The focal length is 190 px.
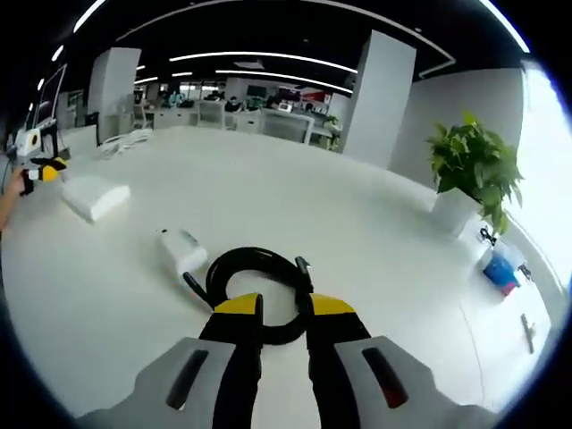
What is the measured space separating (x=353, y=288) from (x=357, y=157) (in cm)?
287.9

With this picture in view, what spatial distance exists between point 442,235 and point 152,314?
0.682 metres

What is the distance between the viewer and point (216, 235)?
0.248 metres

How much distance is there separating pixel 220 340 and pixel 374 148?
3.088 metres

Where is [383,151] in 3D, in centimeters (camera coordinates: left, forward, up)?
(-156.6, 258.2, 98.7)

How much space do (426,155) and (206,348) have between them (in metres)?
3.064

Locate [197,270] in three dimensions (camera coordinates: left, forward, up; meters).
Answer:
(0.096, 0.186, -0.062)

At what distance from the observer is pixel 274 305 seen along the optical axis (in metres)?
0.173

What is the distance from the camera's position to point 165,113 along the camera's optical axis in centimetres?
223.2

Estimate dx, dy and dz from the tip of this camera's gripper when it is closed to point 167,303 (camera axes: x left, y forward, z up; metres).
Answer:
(0.122, 0.012, -0.029)

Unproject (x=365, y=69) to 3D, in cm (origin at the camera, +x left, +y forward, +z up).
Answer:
(-121.6, 201.6, 216.1)

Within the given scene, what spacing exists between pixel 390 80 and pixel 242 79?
3.890 m

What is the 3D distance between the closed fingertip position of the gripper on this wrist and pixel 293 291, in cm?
7.1

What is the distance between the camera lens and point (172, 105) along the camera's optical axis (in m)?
3.284

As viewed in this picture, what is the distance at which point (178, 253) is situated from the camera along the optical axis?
168mm

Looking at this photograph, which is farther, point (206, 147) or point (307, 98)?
point (307, 98)

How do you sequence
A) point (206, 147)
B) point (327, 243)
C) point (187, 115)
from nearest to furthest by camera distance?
point (327, 243) < point (206, 147) < point (187, 115)

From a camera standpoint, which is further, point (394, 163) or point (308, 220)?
point (394, 163)

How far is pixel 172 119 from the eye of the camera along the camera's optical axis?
224.8cm

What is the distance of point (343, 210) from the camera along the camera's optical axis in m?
0.414

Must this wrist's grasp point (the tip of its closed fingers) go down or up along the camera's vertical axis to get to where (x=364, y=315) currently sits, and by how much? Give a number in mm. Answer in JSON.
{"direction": "down", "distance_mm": 58}

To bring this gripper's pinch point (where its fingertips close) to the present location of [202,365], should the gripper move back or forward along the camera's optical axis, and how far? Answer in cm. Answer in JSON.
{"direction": "back", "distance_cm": 8.0}

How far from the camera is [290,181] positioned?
49.9 cm

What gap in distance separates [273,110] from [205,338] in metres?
1.619

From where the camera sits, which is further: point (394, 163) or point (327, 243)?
point (394, 163)

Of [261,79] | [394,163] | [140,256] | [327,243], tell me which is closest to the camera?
[140,256]

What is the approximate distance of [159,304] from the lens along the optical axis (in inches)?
5.34
